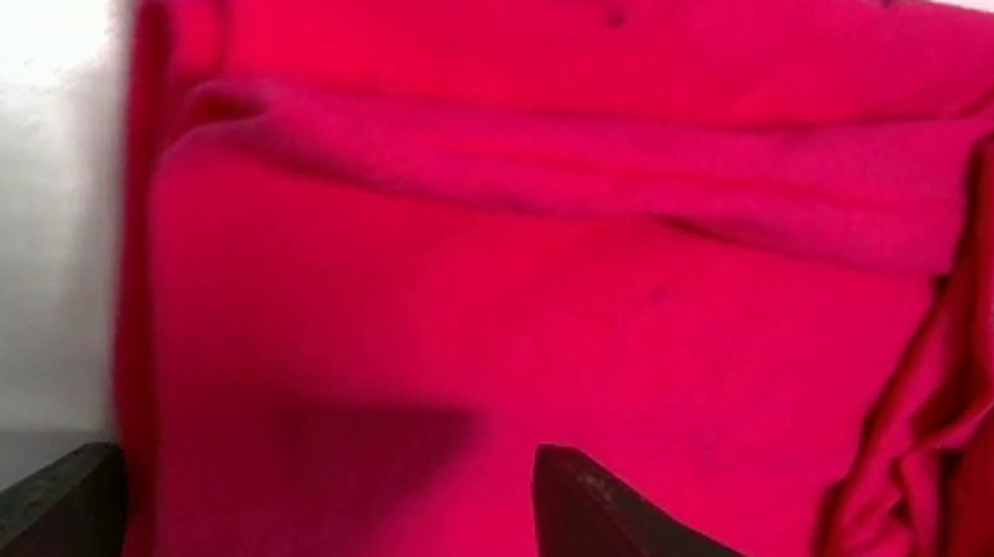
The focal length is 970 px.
Does aligning the hand with the cloth near 506,168 involve moving right?

Yes

Where along the depth axis is the cloth near 506,168, counting from the camera in cm? Round it.

14 centimeters

